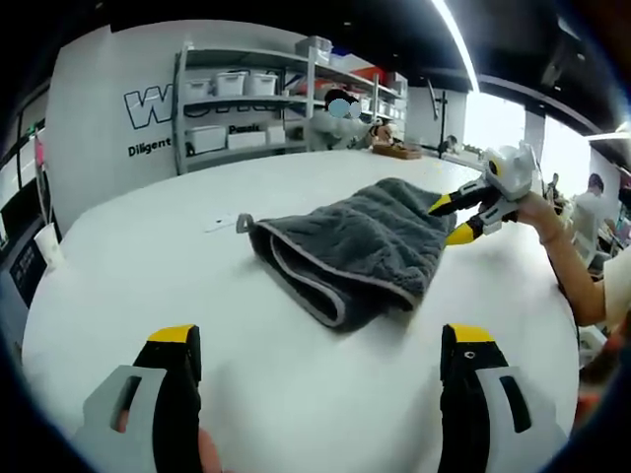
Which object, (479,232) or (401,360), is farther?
(479,232)

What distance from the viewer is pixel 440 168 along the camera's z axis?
1.064m

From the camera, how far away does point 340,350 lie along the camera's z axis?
147mm

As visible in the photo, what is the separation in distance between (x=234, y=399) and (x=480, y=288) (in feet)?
0.924

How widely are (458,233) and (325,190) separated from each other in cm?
32.0

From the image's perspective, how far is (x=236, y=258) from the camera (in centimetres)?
24.5

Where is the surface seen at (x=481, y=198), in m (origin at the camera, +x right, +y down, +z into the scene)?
(0.263, -0.061, 0.261)

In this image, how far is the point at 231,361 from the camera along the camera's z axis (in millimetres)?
129

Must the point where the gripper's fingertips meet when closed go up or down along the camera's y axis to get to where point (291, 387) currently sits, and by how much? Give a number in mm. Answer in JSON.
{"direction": "down", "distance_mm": 54}

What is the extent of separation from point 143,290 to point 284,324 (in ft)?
0.587

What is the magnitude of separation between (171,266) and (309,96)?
247.7 centimetres

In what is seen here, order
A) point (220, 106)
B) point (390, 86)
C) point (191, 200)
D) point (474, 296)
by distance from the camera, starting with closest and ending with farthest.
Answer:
point (474, 296)
point (191, 200)
point (220, 106)
point (390, 86)

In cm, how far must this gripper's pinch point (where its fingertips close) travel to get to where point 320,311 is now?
5.2

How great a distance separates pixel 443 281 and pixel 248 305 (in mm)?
217

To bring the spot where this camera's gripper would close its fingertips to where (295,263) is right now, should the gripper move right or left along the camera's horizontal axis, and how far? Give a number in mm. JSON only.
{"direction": "left", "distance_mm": 22}

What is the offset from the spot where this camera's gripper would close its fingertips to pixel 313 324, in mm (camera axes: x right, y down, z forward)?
(-3, 25, 44)

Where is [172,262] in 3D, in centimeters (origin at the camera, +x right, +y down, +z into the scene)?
(-19.6, 3.5, 22.8)

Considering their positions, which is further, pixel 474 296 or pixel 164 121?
pixel 164 121

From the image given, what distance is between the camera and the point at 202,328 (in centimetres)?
15.2

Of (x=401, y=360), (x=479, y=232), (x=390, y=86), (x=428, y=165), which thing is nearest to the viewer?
(x=401, y=360)

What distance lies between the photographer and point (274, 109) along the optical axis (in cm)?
251.2

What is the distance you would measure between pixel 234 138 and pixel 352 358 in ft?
7.599

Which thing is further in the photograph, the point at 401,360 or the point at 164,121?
the point at 164,121

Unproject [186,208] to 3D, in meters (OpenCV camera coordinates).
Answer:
(-0.288, -0.061, 0.387)

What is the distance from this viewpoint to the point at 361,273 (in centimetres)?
18.1

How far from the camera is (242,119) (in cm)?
226.2

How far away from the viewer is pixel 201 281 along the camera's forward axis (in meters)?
0.204
